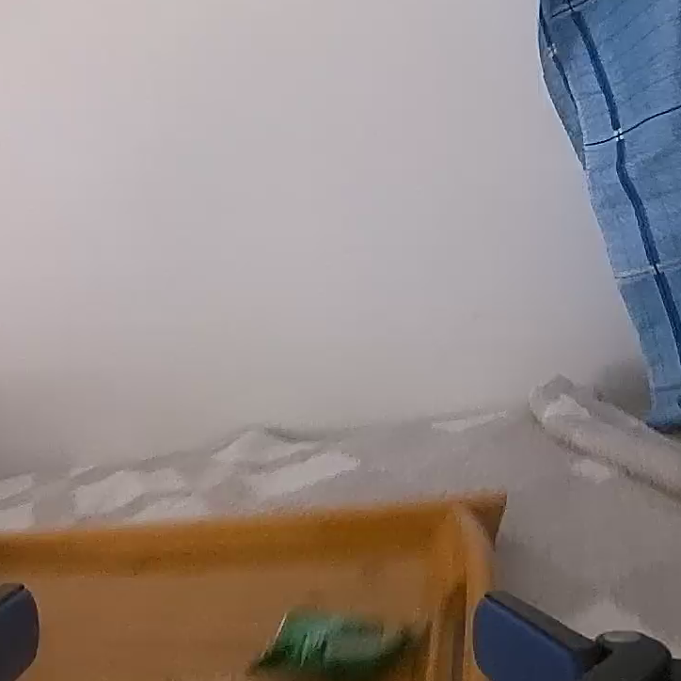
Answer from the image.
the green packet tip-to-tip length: 51 millimeters
